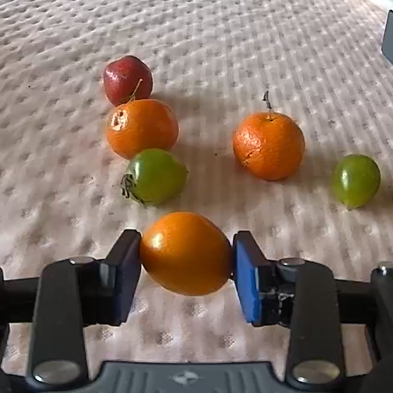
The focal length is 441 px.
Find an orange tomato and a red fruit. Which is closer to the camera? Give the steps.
Orange tomato: at (185, 253), depth: about 13.9 cm
Red fruit: at (127, 78), depth: about 27.6 cm
Compare the depths: 13.9 < 27.6
Closer: orange tomato
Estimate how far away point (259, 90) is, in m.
0.316
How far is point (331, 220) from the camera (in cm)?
21.8
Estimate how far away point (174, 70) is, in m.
0.333
